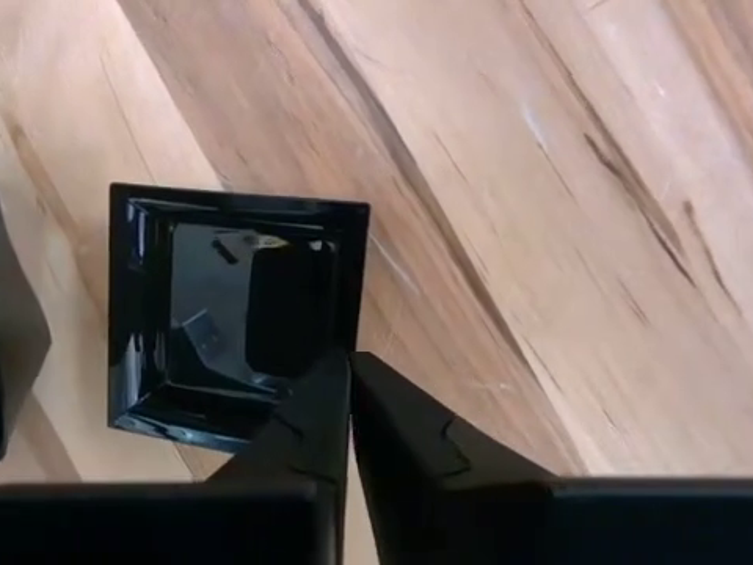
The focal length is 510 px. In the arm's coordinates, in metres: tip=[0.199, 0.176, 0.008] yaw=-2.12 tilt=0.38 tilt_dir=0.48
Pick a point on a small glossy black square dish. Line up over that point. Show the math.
Small glossy black square dish: pixel (236, 266)
Where the gripper would land: (374, 346)
Gap right in the image ~ -0.031 m
Gap up in the image ~ 0.021 m
Image right, in the arm's axes = (cos(yaw), sin(yaw)) = (cos(-2.12), sin(-2.12)) = (-0.522, -0.853)
Image up, in the arm's axes = (-sin(yaw), cos(yaw)) = (0.853, -0.522)
Move = gap right * image right + gap up * image up = -0.031 * (-0.522, -0.853) + 0.021 * (0.853, -0.522) = (0.034, 0.015) m
Goal = tip + move = (0.199, 0.176) + (0.034, 0.015) = (0.233, 0.191) m
Distance to move = sqrt(0.034**2 + 0.015**2) = 0.037 m
Lined up to begin with (within 0.02 m)? 0.037 >= 0.02, so no
